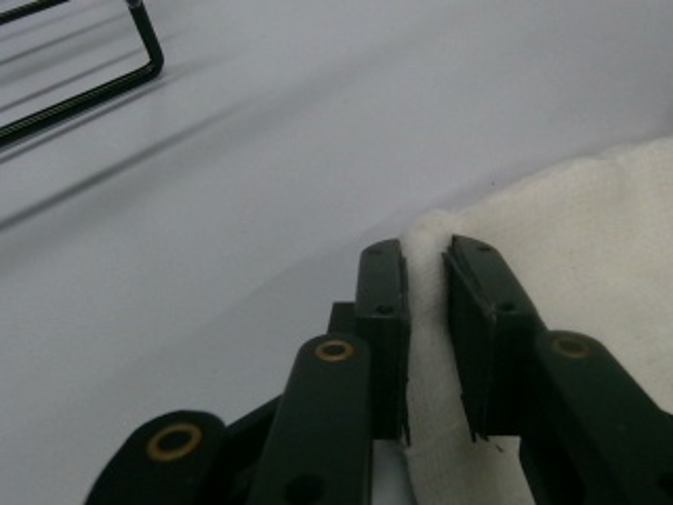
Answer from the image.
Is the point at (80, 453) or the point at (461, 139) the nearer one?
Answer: I'd say the point at (80, 453).
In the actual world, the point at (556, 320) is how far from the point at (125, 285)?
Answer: My estimate is 10.3 cm.
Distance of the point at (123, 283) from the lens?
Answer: Roughly 12.0 cm from the viewpoint.
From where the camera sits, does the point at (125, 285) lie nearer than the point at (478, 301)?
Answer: No
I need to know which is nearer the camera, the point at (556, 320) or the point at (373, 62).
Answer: The point at (556, 320) is nearer the lens.
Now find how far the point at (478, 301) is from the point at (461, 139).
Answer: It comes to 8.0 cm.
